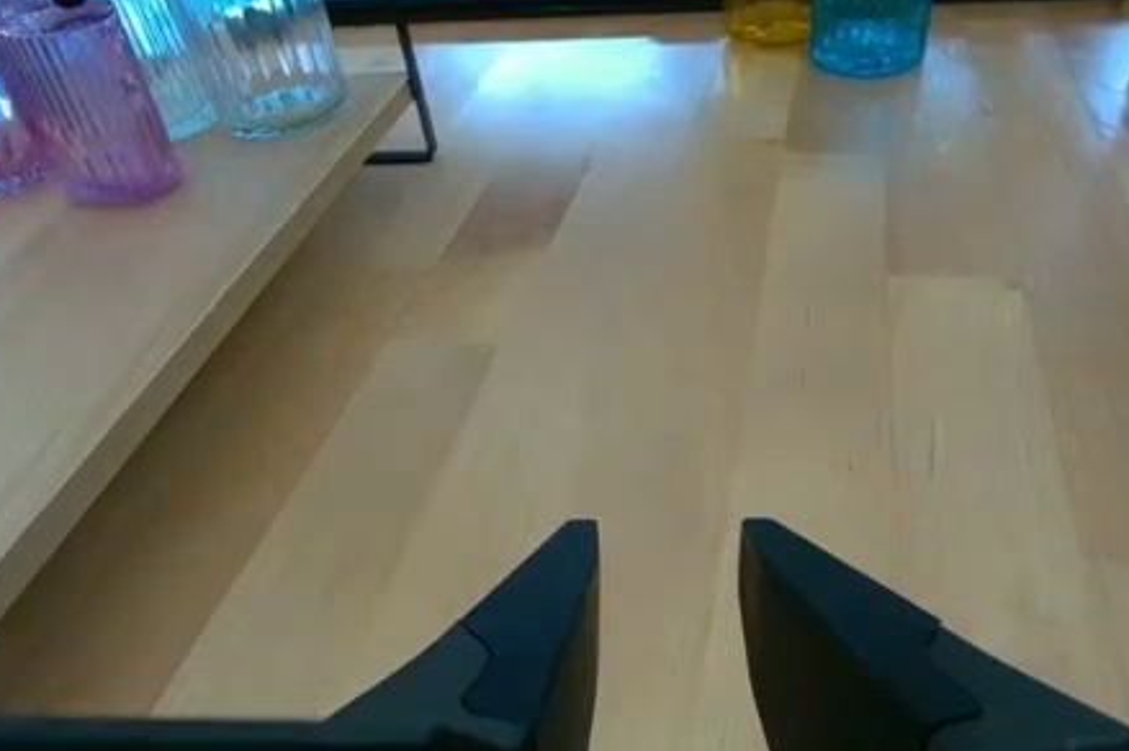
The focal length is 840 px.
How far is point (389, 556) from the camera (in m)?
0.25
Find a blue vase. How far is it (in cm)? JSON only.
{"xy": [852, 24], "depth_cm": 44.1}
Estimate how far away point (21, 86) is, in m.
0.31
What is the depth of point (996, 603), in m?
0.21
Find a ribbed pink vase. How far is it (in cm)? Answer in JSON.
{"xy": [63, 55], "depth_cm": 29.9}
